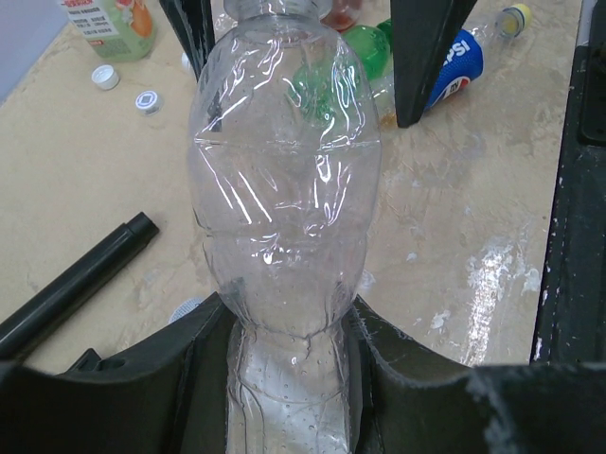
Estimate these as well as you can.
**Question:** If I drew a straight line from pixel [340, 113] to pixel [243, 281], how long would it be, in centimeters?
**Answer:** Looks like 5.1 cm.

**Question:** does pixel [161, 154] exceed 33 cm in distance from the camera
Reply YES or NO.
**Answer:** YES

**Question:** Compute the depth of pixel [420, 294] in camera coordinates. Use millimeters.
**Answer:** Around 318 mm.

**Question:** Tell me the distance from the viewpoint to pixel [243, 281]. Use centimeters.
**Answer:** Around 9.2 cm.

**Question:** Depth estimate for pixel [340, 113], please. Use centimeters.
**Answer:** 9.9 cm from the camera.

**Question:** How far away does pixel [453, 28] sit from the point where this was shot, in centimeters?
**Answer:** About 14.7 cm from the camera.

